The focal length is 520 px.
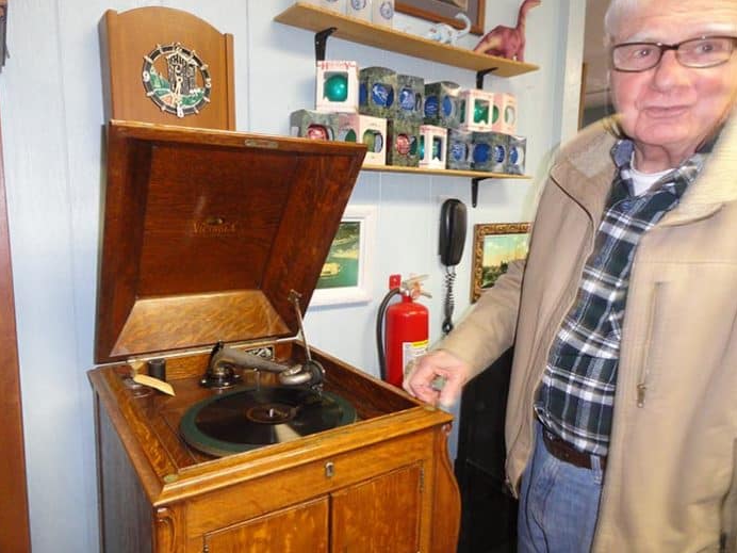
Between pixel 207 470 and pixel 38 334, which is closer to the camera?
pixel 207 470

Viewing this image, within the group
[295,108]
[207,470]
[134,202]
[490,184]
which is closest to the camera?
[207,470]

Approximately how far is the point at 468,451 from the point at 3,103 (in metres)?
1.85

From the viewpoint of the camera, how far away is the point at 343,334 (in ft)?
5.97

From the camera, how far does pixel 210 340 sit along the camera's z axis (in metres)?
1.34

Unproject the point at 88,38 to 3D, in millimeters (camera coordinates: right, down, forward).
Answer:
(-693, -589, 1281)

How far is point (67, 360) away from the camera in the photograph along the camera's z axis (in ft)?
4.43

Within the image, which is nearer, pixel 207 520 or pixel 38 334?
pixel 207 520

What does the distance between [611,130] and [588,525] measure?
2.67 feet

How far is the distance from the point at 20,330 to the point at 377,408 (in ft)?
2.97

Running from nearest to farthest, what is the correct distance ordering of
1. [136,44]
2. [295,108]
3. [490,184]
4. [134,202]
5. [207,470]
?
[207,470] < [134,202] < [136,44] < [295,108] < [490,184]

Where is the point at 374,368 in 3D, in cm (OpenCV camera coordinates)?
(2, 34, 191)

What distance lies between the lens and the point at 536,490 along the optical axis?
1.10 m

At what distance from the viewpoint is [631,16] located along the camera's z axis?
877 mm

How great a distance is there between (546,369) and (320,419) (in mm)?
483

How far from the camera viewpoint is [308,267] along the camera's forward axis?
1.37 metres

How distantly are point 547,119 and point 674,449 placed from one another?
1776 mm

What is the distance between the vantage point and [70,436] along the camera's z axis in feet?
4.51

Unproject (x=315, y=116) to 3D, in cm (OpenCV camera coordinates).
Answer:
(-15, -47, 152)

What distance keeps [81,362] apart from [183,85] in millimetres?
774

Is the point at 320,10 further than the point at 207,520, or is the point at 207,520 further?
the point at 320,10

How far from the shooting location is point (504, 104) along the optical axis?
1.94 meters

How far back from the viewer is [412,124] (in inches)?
68.1
